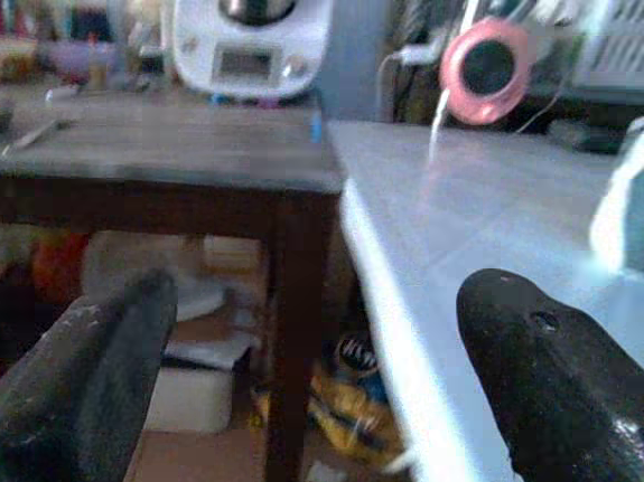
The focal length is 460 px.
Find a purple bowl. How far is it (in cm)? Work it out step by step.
Pixel: (73, 56)
Edge pixels: (50, 60), (115, 60)
Apparent span = 115 - 50 = 65 px
Physical span ~ 12.1 cm
Distance from the camera = focal length * physical span / apparent span = 460 * 12.1 / 65 = 85.6 cm
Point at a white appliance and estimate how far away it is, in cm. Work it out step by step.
Pixel: (224, 56)
Edge pixels: (174, 49), (325, 49)
Apparent span = 325 - 174 = 151 px
Physical span ~ 27.4 cm
Distance from the camera = focal length * physical span / apparent span = 460 * 27.4 / 151 = 83.5 cm
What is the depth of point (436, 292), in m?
0.295
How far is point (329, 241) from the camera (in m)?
0.534
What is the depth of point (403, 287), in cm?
30.0
